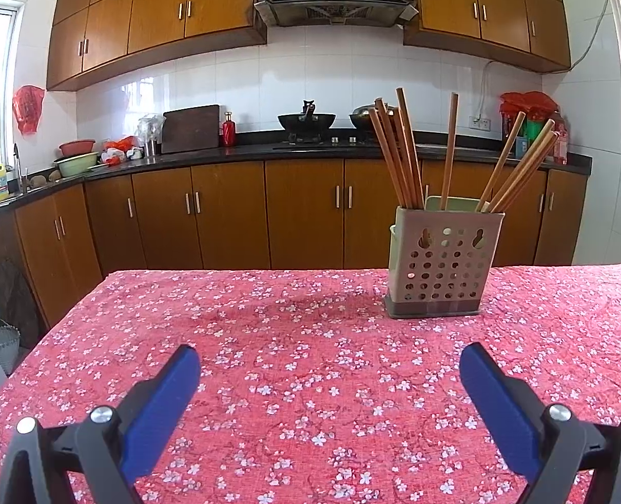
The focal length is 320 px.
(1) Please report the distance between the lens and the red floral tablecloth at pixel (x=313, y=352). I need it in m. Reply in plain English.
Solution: Around 0.33 meters.
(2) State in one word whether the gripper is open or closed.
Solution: Open
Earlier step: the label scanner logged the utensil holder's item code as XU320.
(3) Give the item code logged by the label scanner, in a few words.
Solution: Item code XU320
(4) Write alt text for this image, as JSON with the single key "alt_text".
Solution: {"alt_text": "Two blue-padded gripper fingers above a floral-covered table with a holder of wooden sticks, in front of curved kitchen cabinets"}
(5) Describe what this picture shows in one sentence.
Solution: A gripper reaches over a table with a pink-red floral cloth and a perforated holder of wooden sticks, in a kitchen with brown cabinets and a dark countertop.
